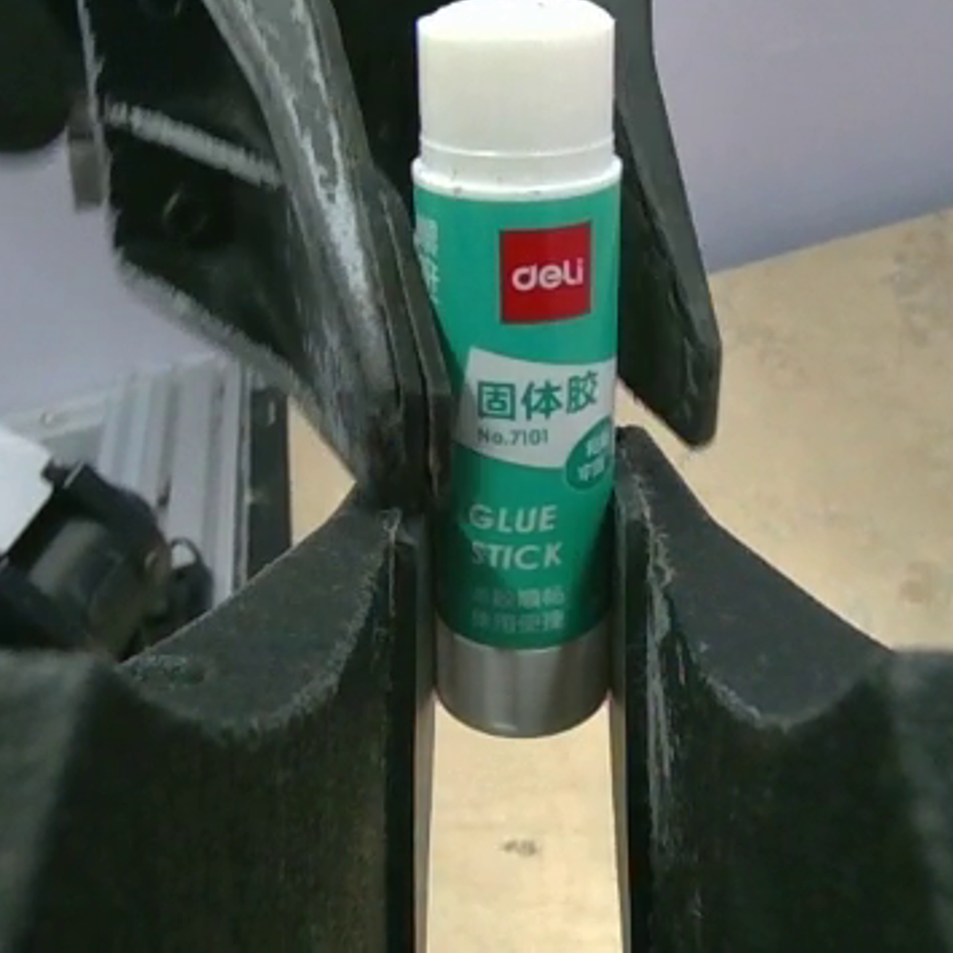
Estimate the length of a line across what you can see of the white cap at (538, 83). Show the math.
Physical size ≈ 1.7 cm
Edge pixels: (420, 83), (613, 83)
Apparent size = 613 − 420 = 193 px
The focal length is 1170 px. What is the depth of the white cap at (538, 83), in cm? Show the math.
Distance = focal length × physical size / apparent size = 1170 × 1.7 / 193 = 10.3 cm
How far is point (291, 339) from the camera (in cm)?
13.5
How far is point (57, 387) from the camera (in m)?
0.780
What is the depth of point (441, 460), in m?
0.114
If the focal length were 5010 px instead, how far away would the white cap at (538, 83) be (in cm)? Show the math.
Distance = focal length × physical size / apparent size = 5010 × 1.7 / 193 = 44.1 cm
